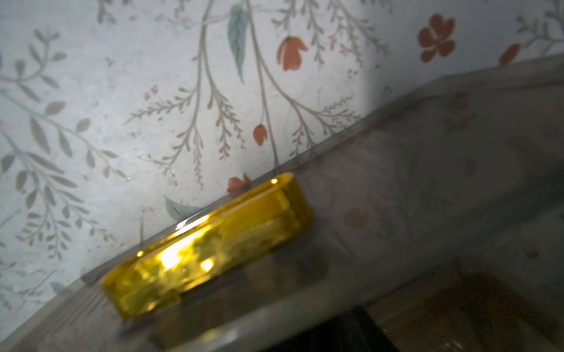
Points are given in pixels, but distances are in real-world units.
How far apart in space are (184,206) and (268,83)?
63 mm

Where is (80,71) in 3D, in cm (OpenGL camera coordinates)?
(-6.9, 3.4, -7.1)

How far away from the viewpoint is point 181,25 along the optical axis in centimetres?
7.0

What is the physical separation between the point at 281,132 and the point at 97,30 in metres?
0.072

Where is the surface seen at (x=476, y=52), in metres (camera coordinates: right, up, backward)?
(0.086, 0.047, -0.083)

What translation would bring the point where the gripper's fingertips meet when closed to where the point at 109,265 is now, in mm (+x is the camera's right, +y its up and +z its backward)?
(-81, 8, -2)

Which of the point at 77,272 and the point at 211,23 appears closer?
the point at 211,23

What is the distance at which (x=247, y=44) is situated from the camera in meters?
0.074

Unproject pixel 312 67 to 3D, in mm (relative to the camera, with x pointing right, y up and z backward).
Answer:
(16, 39, -79)

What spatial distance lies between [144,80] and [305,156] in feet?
0.227

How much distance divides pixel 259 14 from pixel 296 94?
2.9cm

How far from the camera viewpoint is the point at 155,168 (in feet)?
0.277

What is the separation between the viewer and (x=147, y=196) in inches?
3.46

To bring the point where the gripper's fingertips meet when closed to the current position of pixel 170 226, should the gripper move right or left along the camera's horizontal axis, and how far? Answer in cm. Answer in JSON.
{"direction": "left", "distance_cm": 5.0}

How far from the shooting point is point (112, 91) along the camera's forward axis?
7.4cm

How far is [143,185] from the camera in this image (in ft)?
0.283

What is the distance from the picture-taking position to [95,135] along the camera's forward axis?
0.255 ft

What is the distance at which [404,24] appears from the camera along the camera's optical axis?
7.7 cm

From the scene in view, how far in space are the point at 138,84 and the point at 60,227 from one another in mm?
71

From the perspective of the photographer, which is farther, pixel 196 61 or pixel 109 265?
pixel 109 265

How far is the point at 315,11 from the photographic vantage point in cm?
7.3

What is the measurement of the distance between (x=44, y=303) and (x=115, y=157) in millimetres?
87

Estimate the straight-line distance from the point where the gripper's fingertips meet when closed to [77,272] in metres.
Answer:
0.097

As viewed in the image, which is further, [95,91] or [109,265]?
[109,265]
